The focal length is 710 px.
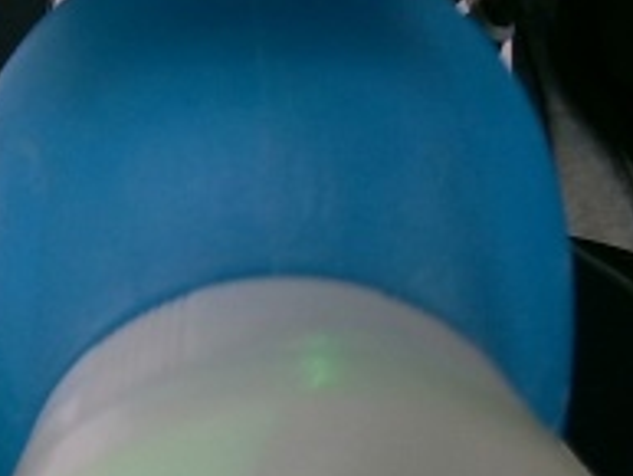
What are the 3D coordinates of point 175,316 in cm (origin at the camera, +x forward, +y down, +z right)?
(6.1, 0.7, -1.2)

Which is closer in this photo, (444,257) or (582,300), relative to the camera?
(444,257)

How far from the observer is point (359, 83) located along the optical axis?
0.233ft

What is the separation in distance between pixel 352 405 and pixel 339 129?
2.8cm

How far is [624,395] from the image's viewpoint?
9.3 cm

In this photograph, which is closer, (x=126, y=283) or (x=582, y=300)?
(x=126, y=283)

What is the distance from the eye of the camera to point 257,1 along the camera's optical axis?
7.1cm

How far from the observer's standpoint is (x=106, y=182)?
0.066 m

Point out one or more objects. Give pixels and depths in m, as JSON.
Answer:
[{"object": "blue bottle", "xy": [250, 175], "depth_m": 0.066}]

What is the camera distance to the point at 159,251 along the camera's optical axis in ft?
0.210

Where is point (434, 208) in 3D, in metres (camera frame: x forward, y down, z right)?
(0.072, -0.003, 0.011)

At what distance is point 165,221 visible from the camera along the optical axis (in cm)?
6.4

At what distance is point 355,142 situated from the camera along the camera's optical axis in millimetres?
69

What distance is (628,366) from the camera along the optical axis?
92mm

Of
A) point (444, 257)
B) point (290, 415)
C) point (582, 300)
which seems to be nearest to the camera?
point (290, 415)

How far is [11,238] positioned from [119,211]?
1.3 centimetres
